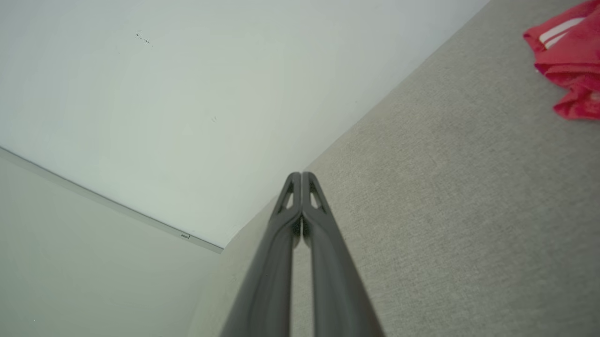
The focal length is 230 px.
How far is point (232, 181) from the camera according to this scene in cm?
85.2

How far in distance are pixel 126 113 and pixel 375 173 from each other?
0.800 m

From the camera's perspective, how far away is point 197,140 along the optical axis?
75.8 cm

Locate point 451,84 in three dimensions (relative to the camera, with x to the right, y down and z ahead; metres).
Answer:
(0.193, -0.103, 0.283)

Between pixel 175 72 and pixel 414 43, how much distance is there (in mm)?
626

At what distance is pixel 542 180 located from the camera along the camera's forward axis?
15.5 centimetres

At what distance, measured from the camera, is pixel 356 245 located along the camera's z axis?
263 mm

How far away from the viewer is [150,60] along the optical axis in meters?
0.619

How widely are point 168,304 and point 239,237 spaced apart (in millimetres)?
527

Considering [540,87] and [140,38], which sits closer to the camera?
[540,87]

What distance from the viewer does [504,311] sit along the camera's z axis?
139mm

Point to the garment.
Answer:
[569,61]

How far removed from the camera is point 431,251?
194 millimetres

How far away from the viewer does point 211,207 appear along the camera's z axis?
954 millimetres

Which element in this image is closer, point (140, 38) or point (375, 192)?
point (375, 192)

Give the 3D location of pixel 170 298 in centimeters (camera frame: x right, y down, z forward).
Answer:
(-52.7, 55.3, 92.4)

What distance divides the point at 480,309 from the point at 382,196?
0.457 feet

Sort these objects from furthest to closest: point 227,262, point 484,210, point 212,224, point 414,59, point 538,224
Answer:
1. point 212,224
2. point 227,262
3. point 414,59
4. point 484,210
5. point 538,224
